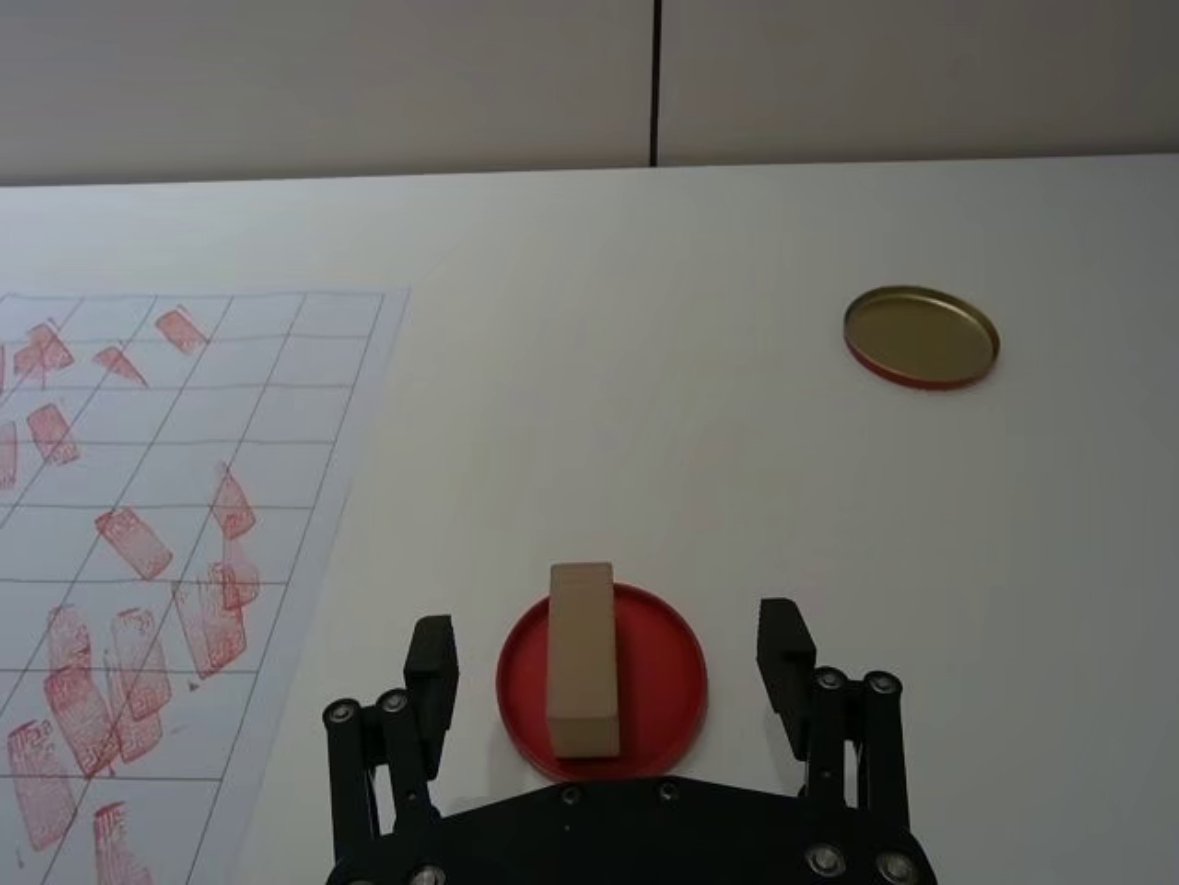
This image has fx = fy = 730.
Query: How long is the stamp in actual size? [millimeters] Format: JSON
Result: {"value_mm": 54}
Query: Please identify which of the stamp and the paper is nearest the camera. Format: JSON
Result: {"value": "stamp"}
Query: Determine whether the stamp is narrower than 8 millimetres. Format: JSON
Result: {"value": false}
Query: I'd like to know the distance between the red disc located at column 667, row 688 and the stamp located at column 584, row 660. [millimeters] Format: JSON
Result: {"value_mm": 42}
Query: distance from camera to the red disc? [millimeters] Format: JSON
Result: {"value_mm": 224}
